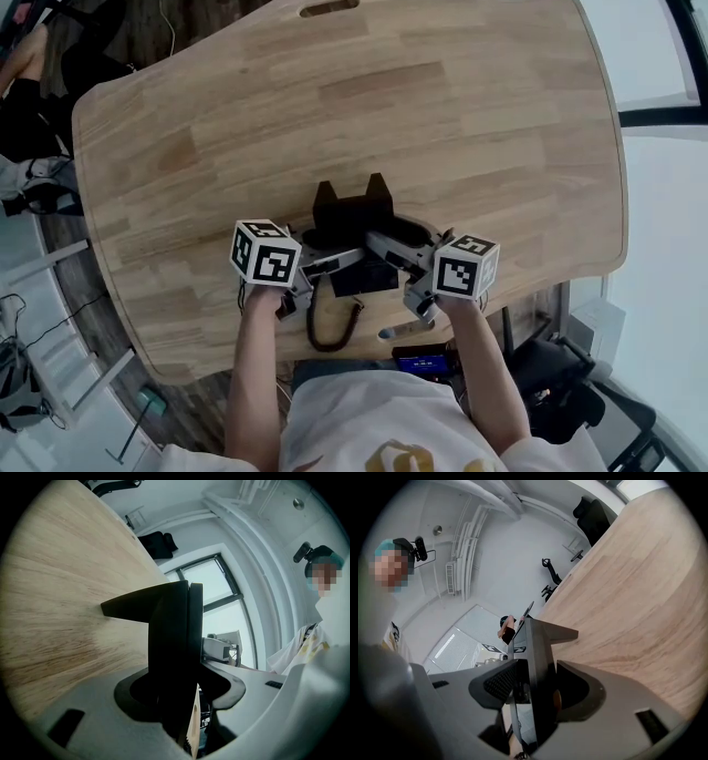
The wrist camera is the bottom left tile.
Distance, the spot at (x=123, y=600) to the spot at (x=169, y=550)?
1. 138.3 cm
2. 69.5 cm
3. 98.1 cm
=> 1
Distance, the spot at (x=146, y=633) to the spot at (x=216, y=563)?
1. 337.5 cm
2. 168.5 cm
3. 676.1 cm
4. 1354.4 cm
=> 2
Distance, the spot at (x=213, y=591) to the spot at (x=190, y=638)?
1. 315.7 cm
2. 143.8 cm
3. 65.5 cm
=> 2
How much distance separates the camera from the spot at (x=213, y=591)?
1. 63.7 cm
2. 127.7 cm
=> 2
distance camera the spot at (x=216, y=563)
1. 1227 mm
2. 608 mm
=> 1
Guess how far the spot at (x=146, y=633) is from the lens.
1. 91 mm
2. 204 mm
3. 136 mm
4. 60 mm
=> 3
